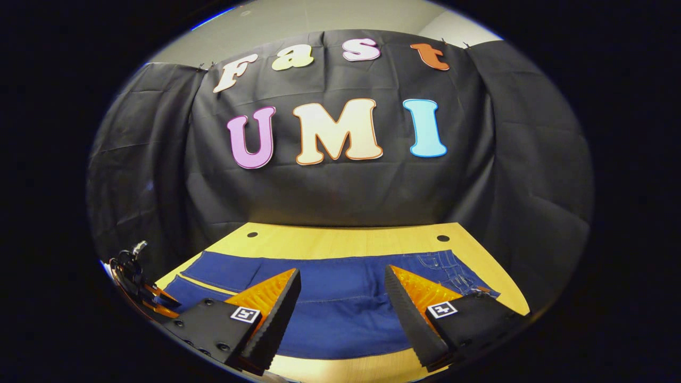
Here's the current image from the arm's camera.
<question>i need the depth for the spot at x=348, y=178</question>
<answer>Estimated at 28.3 inches.</answer>
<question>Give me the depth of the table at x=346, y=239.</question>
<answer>Around 27.0 inches.</answer>
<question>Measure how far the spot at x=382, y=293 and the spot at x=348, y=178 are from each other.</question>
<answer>Around 20.4 inches.</answer>
